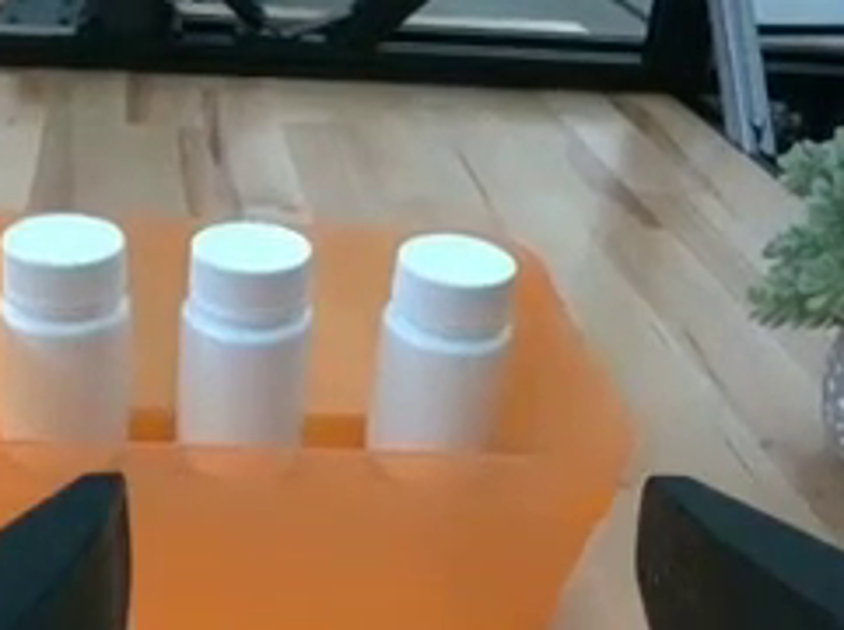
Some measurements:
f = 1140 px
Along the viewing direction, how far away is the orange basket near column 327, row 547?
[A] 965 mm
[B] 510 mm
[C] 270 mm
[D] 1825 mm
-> C
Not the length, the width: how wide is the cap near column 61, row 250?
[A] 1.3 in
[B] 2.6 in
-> A
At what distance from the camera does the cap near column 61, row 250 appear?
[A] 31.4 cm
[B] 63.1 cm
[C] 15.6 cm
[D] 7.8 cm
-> A
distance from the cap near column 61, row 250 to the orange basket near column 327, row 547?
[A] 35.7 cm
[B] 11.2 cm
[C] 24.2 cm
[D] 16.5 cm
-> B
